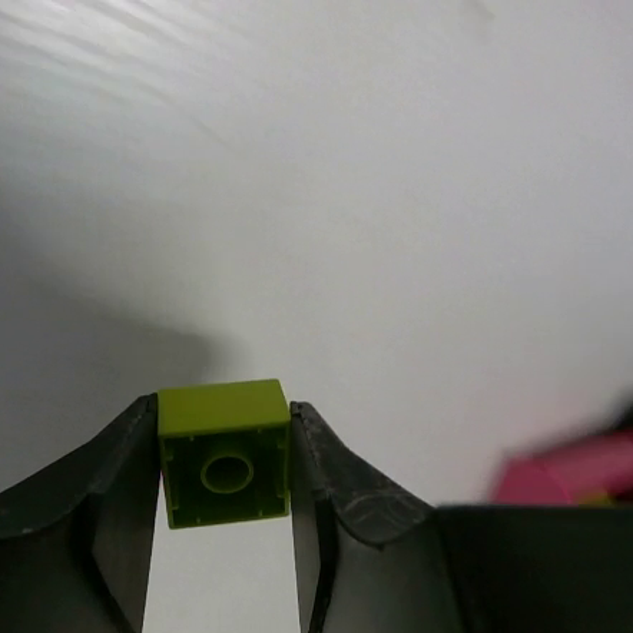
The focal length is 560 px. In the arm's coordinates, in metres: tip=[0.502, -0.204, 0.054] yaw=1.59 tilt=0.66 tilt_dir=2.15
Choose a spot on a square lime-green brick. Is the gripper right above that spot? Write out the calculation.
Square lime-green brick: at (224, 433)
Going straight down, the gripper lands at: (226, 412)
Offset right in the image ≈ -0.009 m
Offset up in the image ≈ 0.007 m (measured in the arm's xy plane; from this camera angle, the point appears below the landing spot)
Image right, in the arm's axes = (cos(yaw), sin(yaw)) = (cos(1.59), sin(1.59)) = (-0.019, 1.000)
Image up, in the arm's axes = (-sin(yaw), cos(yaw)) = (-1.000, -0.019)
Move = offset right · image right + offset up · image up = -0.009 · (-0.019, 1.000) + 0.007 · (-1.000, -0.019) = (-0.007, -0.009) m
Goal = tip + move = (0.502, -0.204) + (-0.007, -0.009) = (0.495, -0.213) m
Distance to move = √((-0.007)² + (-0.009)²) = 0.011 m
Lined up (within 0.02 m)? 0.011 < 0.02, so yes
